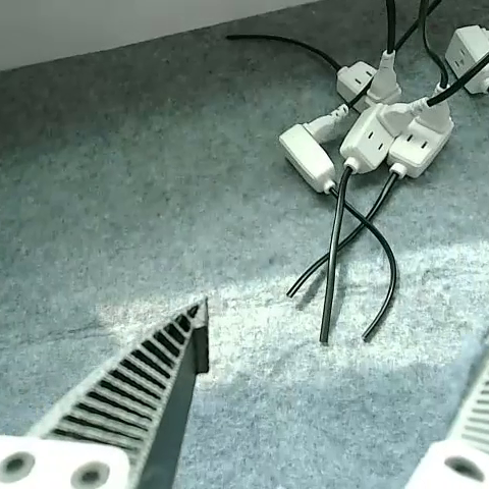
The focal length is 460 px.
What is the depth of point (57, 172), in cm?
40.5
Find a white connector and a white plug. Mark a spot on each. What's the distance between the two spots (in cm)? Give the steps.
White connector: pixel (418, 147), depth: about 33.9 cm
White plug: pixel (305, 152), depth: about 34.3 cm
Offset across the image: about 8.2 cm
Depth offset = 34.3 - 33.9 = 0.4 cm
Total distance = sqrt(offset across the image^2 + depth offset^2) = sqrt(8.2^2 + 0.4^2) = 8.2 cm
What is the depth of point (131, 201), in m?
0.379
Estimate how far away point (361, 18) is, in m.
0.421
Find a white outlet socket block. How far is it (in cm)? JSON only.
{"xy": [470, 45], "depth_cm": 36.4}
